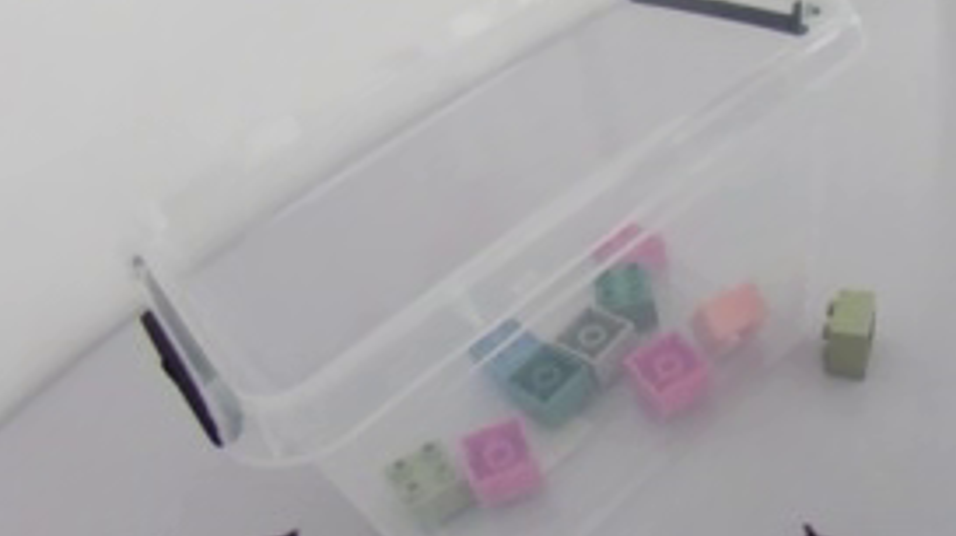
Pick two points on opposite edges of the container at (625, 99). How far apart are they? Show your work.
Actual span ~ 22.9 cm
Edges: (396, 70), (712, 426)
Span in the image = sqrt((712 - 396)**2 + (426 - 70)**2) = 476 px
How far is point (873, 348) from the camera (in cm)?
38.6
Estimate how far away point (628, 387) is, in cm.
30.9
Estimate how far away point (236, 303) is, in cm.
34.9
